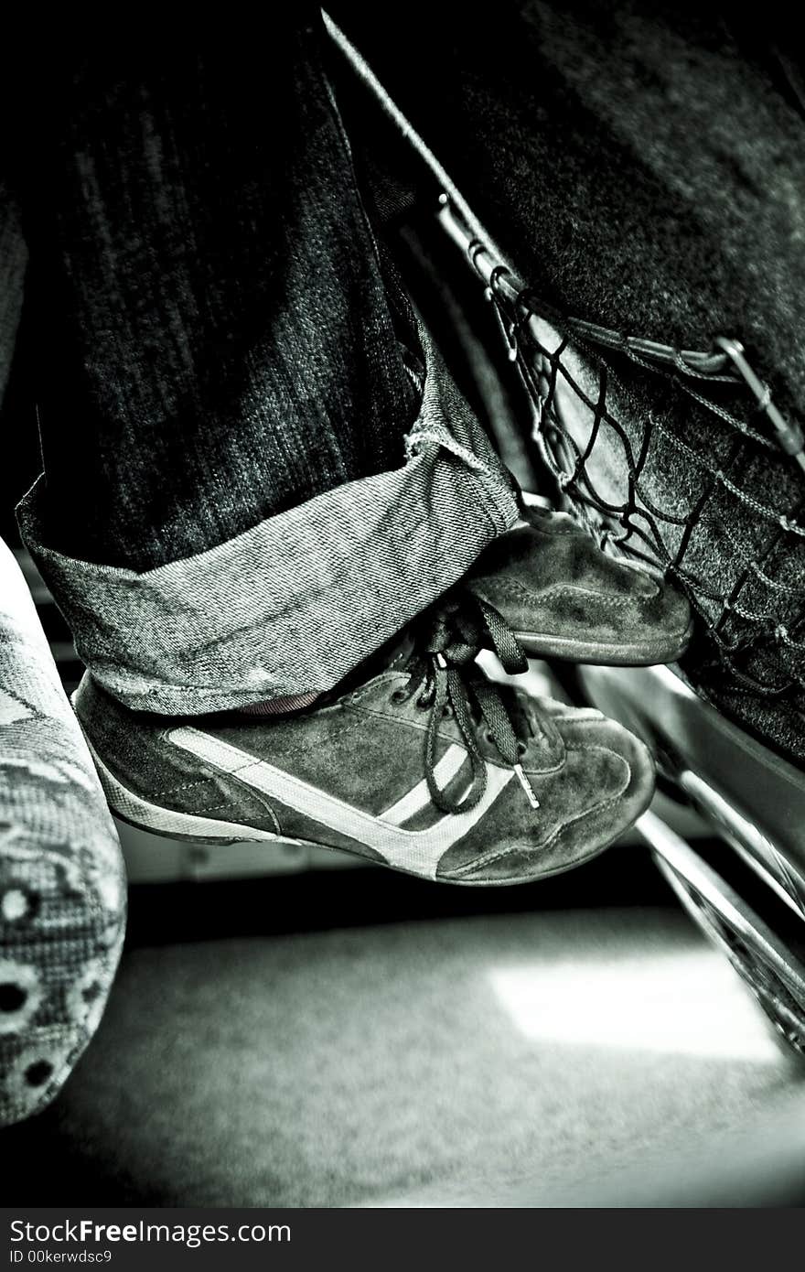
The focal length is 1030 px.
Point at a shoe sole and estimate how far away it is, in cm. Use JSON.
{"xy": [251, 835], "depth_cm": 50.7}
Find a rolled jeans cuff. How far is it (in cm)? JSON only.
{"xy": [289, 575], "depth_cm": 43.9}
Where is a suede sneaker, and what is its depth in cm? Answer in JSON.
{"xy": [390, 766], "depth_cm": 49.9}
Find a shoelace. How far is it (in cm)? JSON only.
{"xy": [468, 692], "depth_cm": 51.5}
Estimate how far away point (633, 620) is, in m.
0.498
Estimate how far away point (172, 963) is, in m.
0.685
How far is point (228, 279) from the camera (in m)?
0.417
